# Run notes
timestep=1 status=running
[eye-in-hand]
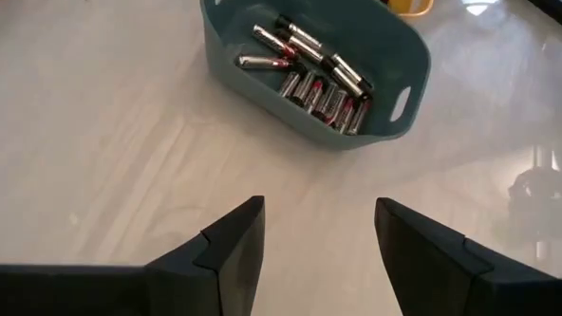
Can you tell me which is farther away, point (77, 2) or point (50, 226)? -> Point (77, 2)
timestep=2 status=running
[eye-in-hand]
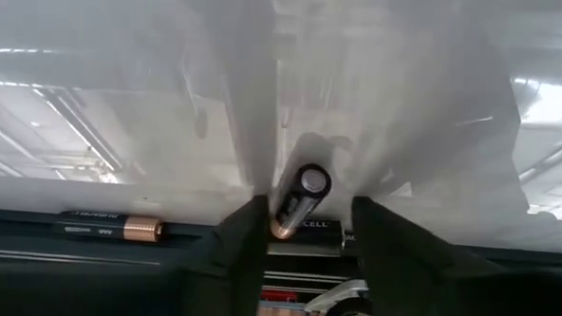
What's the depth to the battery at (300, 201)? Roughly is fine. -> Approximately 8 centimeters
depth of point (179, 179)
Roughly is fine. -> Approximately 10 centimeters
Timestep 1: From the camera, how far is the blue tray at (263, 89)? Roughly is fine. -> Approximately 20 centimeters
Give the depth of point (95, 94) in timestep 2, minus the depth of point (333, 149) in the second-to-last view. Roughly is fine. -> -18 centimeters
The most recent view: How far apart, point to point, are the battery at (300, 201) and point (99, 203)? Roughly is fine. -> Approximately 9 centimeters
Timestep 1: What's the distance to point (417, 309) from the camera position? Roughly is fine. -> Approximately 8 centimeters
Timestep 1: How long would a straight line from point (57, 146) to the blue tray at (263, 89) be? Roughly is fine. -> Approximately 13 centimeters
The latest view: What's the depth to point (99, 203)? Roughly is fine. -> Approximately 12 centimeters
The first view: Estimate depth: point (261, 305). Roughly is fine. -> Approximately 20 centimeters
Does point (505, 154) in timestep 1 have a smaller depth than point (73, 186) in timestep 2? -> No
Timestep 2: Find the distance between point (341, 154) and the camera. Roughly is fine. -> Approximately 7 centimeters
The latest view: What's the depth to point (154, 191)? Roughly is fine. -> Approximately 11 centimeters
